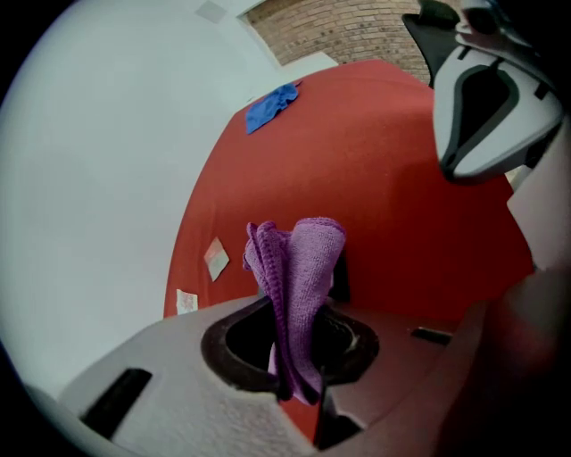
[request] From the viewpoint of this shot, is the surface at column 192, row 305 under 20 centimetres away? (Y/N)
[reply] N
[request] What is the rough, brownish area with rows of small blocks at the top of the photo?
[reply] It is a brick wall.
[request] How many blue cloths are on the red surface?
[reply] There is one blue cloth on the red surface.
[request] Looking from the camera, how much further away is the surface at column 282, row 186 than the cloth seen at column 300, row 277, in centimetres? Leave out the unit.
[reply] 15.0
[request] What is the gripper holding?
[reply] A purple cloth
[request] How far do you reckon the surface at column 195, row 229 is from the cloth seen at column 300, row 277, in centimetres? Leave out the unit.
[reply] 36.7
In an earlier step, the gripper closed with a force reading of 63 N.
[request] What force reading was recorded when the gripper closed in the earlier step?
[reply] The force reading was 63 N.
